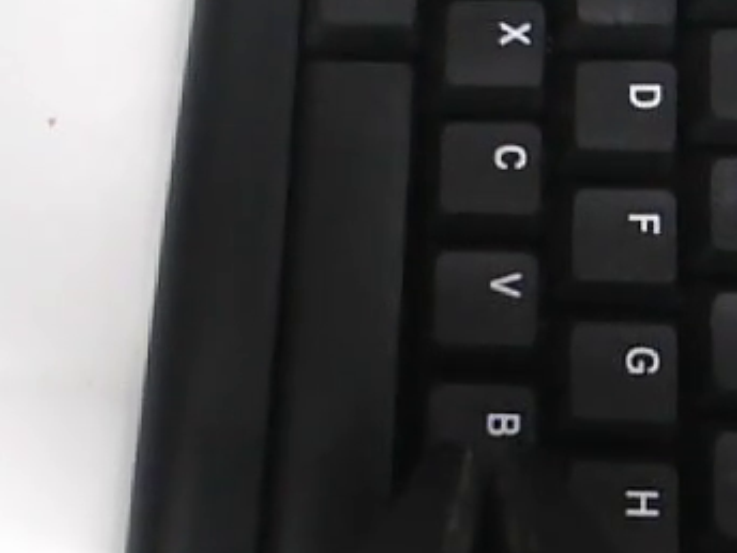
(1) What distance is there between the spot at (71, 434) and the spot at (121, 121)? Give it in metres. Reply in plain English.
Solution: The spot at (121, 121) lies at a distance from the spot at (71, 434) of about 0.05 m.
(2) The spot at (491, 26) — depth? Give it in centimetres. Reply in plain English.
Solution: From where the picture was taken, the spot at (491, 26) is about 15 cm away.
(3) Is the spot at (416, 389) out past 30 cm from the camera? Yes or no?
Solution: No
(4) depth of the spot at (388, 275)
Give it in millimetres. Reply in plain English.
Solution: The spot at (388, 275) is at a depth of 149 mm.
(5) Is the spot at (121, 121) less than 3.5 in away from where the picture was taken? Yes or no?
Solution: No
